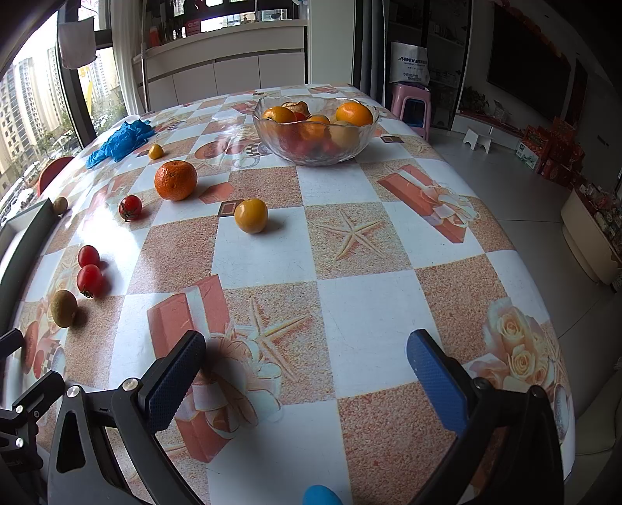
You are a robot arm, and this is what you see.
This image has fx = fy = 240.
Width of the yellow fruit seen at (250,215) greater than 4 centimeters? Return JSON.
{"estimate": false}

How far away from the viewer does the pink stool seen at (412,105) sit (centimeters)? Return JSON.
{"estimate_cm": 124.1}

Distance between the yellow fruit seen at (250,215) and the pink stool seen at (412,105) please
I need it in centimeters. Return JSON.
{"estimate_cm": 171.1}

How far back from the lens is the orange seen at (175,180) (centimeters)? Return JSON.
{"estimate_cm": 16.5}

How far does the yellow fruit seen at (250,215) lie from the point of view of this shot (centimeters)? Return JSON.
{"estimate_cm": 14.4}

